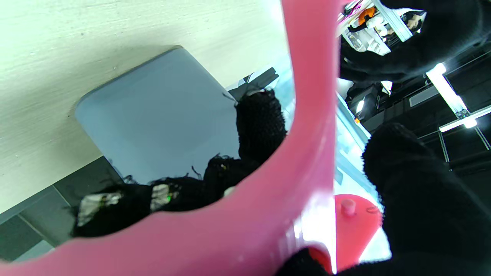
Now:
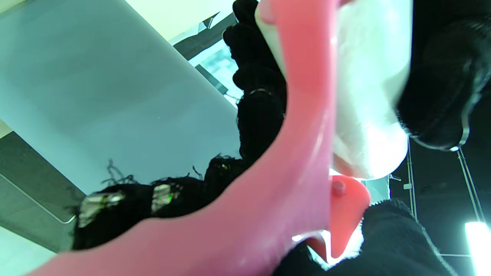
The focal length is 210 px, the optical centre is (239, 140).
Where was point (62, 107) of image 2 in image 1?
[154, 145]
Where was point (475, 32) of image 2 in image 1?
moved
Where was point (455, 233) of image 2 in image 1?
out of view
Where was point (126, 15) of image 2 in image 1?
[205, 76]
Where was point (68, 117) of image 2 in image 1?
[157, 154]
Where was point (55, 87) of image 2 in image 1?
[151, 130]
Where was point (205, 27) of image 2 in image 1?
[244, 82]
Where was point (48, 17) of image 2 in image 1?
[153, 78]
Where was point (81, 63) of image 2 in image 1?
[171, 112]
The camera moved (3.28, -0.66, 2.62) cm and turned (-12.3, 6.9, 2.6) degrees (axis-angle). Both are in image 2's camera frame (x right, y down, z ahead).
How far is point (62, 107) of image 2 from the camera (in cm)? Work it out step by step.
Match in image 1: (154, 145)
Lens distortion: small
Without the rotation = (154, 145) rotated by (12.3, -6.9, -2.6) degrees = (120, 103)
Disparity in x = 120 - 62 = 58 px
Pixels from centre = 120 - 239 = -119 px
Depth = (focal length * move right - pixels from centre * move ahead) / disparity = (210 * 3.28 - (-119) * 2.62) / 58 = (688.8 - (-311.78)) / 58 = 1000.58 / 58 = 17.3 cm
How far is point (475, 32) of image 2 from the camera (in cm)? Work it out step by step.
Match in image 1: it moved, so can't triangulate
Estimated depth: about 7.6 cm
